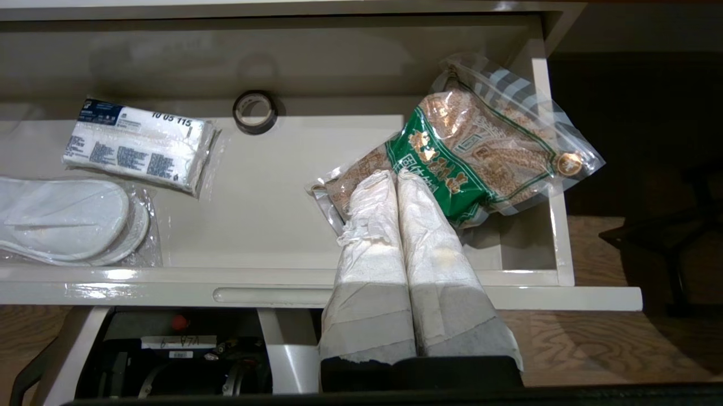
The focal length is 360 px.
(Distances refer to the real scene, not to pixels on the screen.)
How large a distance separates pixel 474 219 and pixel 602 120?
2.497 feet

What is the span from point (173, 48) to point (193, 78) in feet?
0.233

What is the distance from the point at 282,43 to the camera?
16.13 inches

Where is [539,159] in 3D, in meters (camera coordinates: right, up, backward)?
(0.167, 0.048, -0.351)

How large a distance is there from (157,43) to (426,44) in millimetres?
308

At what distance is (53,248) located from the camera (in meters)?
0.458

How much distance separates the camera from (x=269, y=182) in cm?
51.5

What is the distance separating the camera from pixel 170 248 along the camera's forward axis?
50.0 cm

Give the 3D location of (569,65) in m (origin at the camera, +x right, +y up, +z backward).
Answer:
(0.548, 0.391, -0.976)

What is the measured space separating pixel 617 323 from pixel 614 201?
287 mm

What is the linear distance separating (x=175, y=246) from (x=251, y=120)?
0.205 metres

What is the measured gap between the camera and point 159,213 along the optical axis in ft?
1.674

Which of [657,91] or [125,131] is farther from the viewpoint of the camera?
[657,91]

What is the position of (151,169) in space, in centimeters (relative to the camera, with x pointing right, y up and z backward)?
(-29.1, 5.4, -48.6)

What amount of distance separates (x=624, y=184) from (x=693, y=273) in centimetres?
26.0

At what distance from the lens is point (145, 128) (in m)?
0.489

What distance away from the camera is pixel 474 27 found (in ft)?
1.248

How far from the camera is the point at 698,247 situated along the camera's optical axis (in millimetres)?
879

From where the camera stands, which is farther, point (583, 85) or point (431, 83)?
point (583, 85)

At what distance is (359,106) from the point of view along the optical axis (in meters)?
0.533

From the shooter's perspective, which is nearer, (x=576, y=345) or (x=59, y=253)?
(x=59, y=253)
